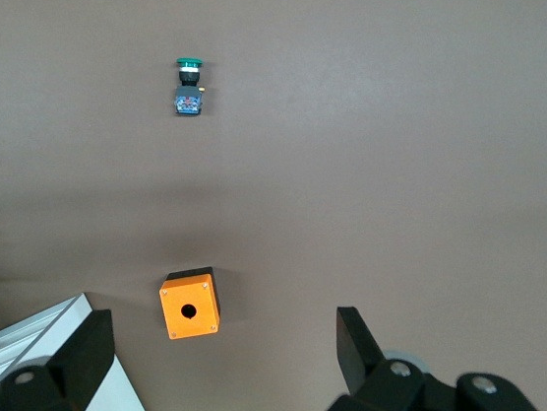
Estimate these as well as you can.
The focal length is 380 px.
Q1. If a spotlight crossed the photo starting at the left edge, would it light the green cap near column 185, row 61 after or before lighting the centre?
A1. before

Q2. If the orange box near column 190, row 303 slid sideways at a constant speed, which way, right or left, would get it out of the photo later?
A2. right

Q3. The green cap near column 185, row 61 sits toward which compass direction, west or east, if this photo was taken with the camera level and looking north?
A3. west

